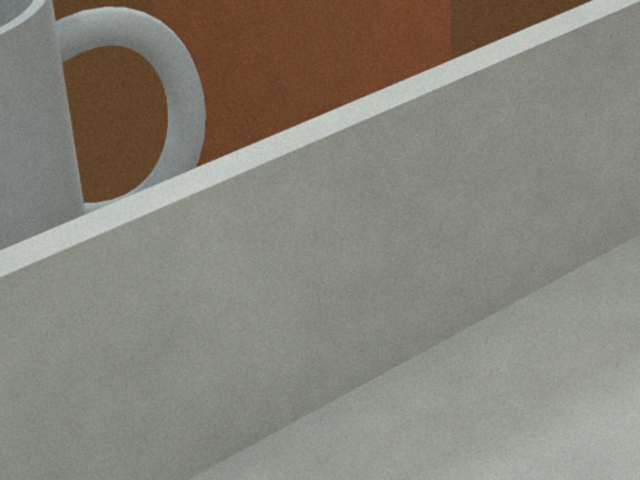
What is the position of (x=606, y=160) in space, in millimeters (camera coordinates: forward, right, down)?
(430, 76, -21)

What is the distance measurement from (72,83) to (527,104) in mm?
2272

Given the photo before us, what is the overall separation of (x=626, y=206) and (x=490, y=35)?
2269mm

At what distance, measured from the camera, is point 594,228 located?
17.23 inches

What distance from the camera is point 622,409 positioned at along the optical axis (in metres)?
0.385

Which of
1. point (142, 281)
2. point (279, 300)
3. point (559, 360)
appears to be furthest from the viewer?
point (559, 360)

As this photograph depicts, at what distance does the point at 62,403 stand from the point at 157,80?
2295 millimetres

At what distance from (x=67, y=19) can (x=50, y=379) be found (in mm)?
112

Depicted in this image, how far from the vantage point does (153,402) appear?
1.168 ft

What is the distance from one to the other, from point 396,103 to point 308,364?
0.066 metres

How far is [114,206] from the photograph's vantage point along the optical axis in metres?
0.338

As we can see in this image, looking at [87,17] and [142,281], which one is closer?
[142,281]

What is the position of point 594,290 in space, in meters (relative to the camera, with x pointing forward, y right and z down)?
(0.430, 0.073, 0.013)

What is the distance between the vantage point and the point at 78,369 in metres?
0.338

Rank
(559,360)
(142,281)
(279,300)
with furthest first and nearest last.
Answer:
1. (559,360)
2. (279,300)
3. (142,281)

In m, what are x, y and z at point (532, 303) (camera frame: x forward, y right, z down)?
(0.426, 0.056, 0.017)

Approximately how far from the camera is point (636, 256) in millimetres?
443

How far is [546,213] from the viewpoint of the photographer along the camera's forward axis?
42.1cm

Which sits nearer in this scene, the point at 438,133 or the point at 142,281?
the point at 142,281

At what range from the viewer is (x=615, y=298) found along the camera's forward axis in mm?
426

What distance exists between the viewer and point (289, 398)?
15.13 inches

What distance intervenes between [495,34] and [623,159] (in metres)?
2.280
